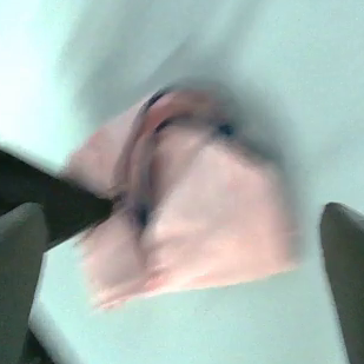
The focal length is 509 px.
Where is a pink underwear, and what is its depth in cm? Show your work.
Position in the image: (199, 206)
Opposite edges: (158, 92), (199, 288)
Apparent size = sqrt((199 - 158)^2 + (288 - 92)^2) = 200 px
Physical size: about 11.4 cm
Distance = focal length * physical size / apparent size = 509 * 11.4 / 200 = 29.0 cm
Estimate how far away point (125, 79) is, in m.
0.31
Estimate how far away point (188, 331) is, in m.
0.29
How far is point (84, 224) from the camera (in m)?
0.29
